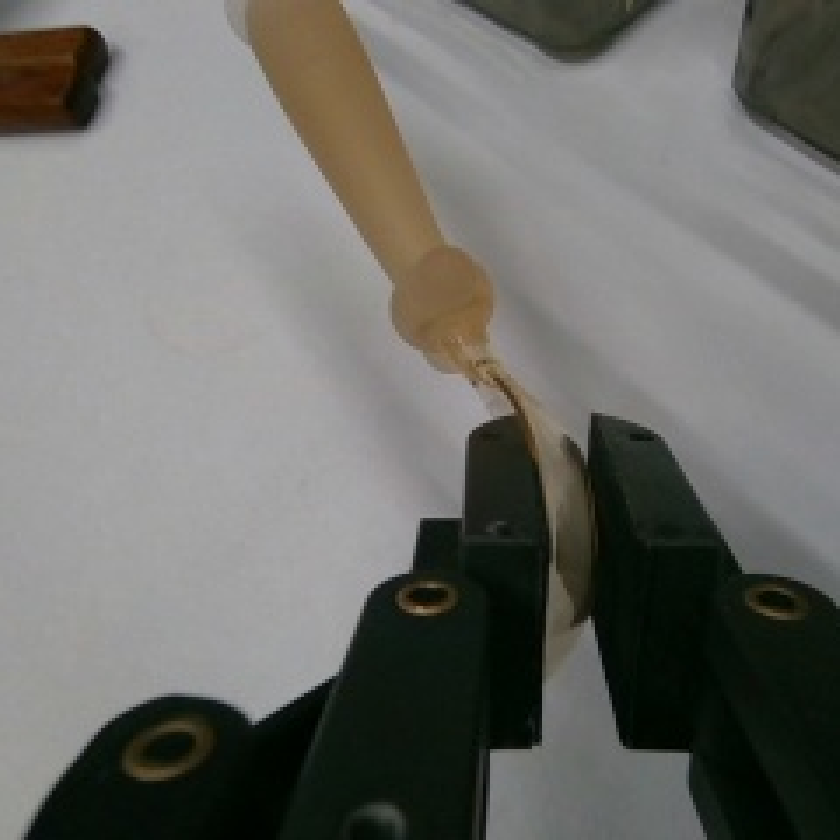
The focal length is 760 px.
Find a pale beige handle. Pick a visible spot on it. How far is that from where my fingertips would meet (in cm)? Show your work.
Where the fingertips would meet: pixel (542, 464), depth: about 11.2 cm
Pale beige handle: pixel (365, 141), depth: about 11.8 cm
Forward = object depth - fingertip depth = 11.8 - 11.2 = 0.6 cm
Right of the fingertips: about -2.7 cm
Down from the fingertips: about -5.0 cm
Total distance = sqrt(forward^2 + right^2 + down^2) = sqrt(0.6^2 + (-2.7)^2 + (-5.0)^2) = 5.7 cm
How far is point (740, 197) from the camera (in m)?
0.157
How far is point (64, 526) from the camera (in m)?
0.151
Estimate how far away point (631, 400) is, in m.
0.142
